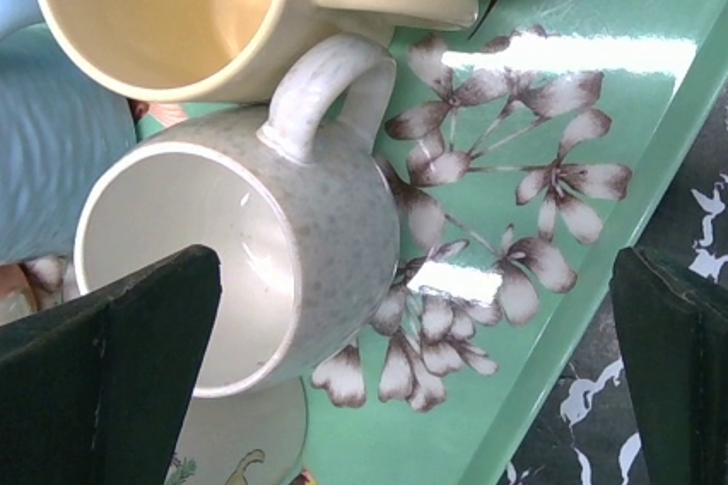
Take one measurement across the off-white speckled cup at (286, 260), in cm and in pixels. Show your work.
Real size ≈ 8.5 cm
Endpoints: (205, 117), (337, 351)
Apparent size = √((337 − 205)² + (351 − 117)²) = 269 px
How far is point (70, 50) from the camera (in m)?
0.188
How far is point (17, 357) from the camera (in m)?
0.080
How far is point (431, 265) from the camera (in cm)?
27.3
